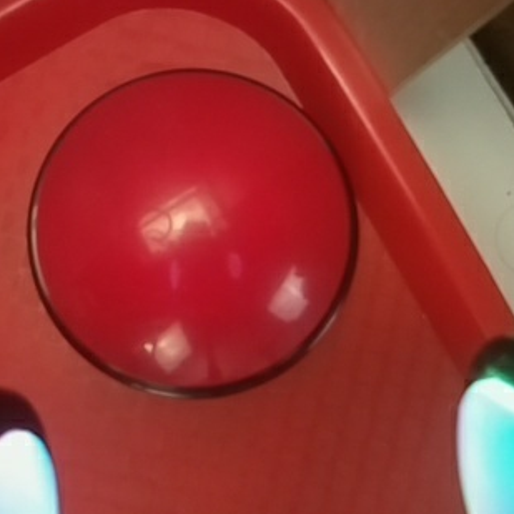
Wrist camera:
Guess how far the red button at (193, 232) is from the lens. Use a full sentence. The camera's distance to the red button at (193, 232) comes out to 117 millimeters.
Teleop here, how wide is the red button at (193, 232) so I can set the jaws? Tell me briefly. In reality, the red button at (193, 232) is 73 millimeters wide.
